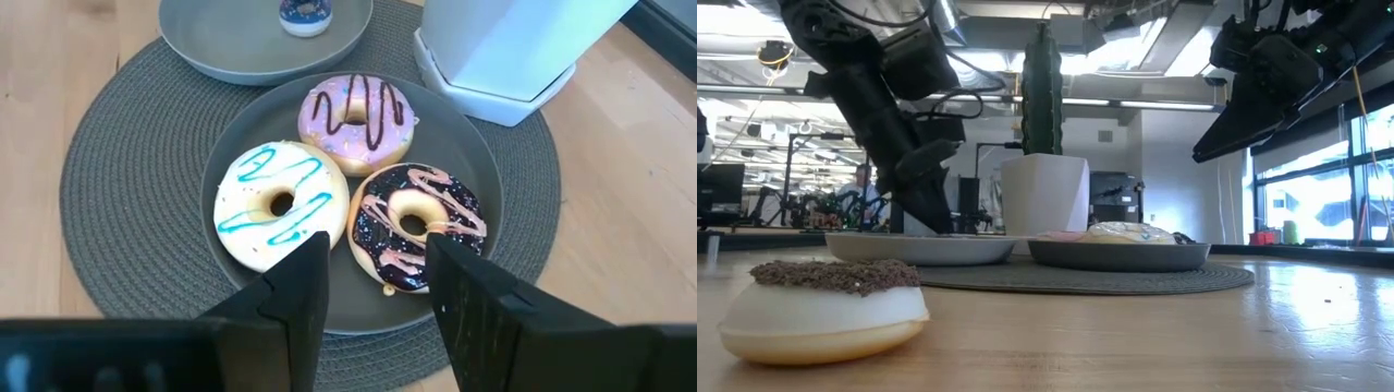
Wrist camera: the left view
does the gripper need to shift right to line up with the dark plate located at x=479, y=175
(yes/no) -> Yes
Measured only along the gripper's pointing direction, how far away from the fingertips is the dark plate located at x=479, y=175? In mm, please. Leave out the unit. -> 149
